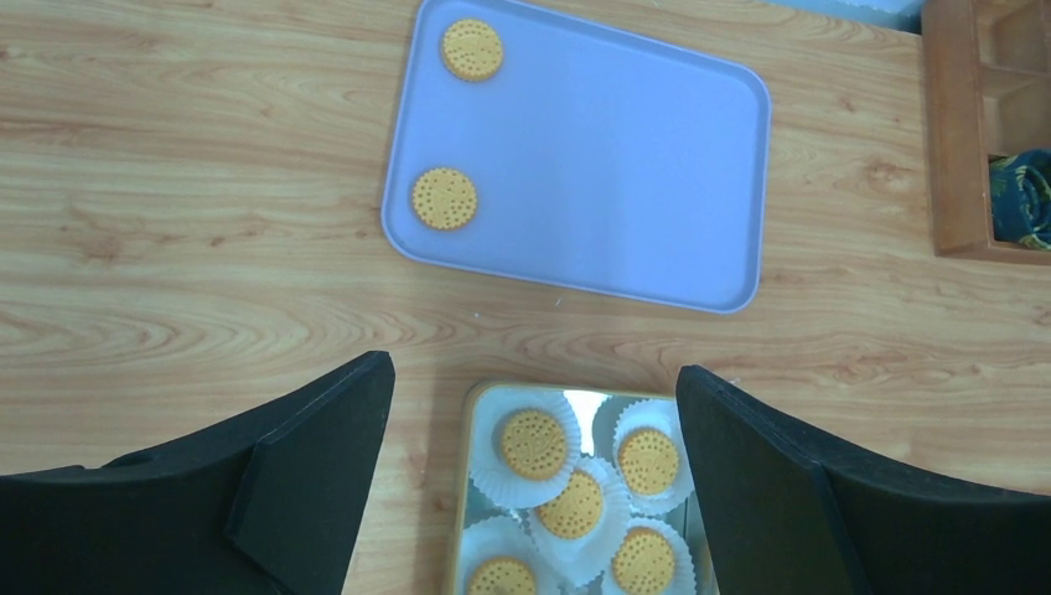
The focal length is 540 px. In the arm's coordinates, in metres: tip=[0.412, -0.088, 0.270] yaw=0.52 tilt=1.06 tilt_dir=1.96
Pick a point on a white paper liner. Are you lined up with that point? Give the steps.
White paper liner: pixel (516, 492)
Spot straight below the gripper: (459, 384)
Offset right in the picture ≈ 0.040 m
Offset up in the picture ≈ -0.073 m
Picture right, in the arm's axes = (cos(yaw), sin(yaw)) = (cos(0.52), sin(0.52)) = (0.868, 0.497)
Picture up, in the arm's axes = (-sin(yaw), cos(yaw)) = (-0.497, 0.868)
Move = offset right × picture right + offset up × picture up = 0.040 × (0.868, 0.497) + (-0.073) × (-0.497, 0.868) = (0.071, -0.043) m
New position = tip + move = (0.412, -0.088) + (0.071, -0.043) = (0.483, -0.131) m
Distance to move = √(0.071² + (-0.043)²) = 0.083 m
Lined up (within 0.02 m)? 0.083 ≥ 0.02, so no
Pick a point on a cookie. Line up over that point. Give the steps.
Cookie: pixel (472, 48)
Spot straight below the gripper: (459, 384)
Offset right in the picture ≈ -0.002 m
Offset up in the picture ≈ 0.258 m
Picture right, in the arm's axes = (cos(yaw), sin(yaw)) = (cos(0.52), sin(0.52)) = (0.868, 0.497)
Picture up, in the arm's axes = (-sin(yaw), cos(yaw)) = (-0.497, 0.868)
Move = offset right × picture right + offset up × picture up = -0.002 × (0.868, 0.497) + 0.258 × (-0.497, 0.868) = (-0.130, 0.223) m
New position = tip + move = (0.412, -0.088) + (-0.130, 0.223) = (0.282, 0.135) m
Distance to move = √((-0.130)² + 0.223²) = 0.258 m
Lined up before moving (within 0.02 m)? 0.258 ≥ 0.02, so no
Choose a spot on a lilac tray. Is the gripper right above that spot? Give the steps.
Lilac tray: pixel (607, 141)
Spot straight below the gripper: (459, 384)
Offset right in the picture ≈ 0.113 m
Offset up in the picture ≈ 0.200 m
Picture right, in the arm's axes = (cos(yaw), sin(yaw)) = (cos(0.52), sin(0.52)) = (0.868, 0.497)
Picture up, in the arm's axes = (-sin(yaw), cos(yaw)) = (-0.497, 0.868)
Move = offset right × picture right + offset up × picture up = 0.113 × (0.868, 0.497) + 0.200 × (-0.497, 0.868) = (-0.001, 0.230) m
New position = tip + move = (0.412, -0.088) + (-0.001, 0.230) = (0.411, 0.142) m
Distance to move = √((-0.001)² + 0.230²) = 0.230 m
Lined up (within 0.02 m)? 0.230 ≥ 0.02, so no
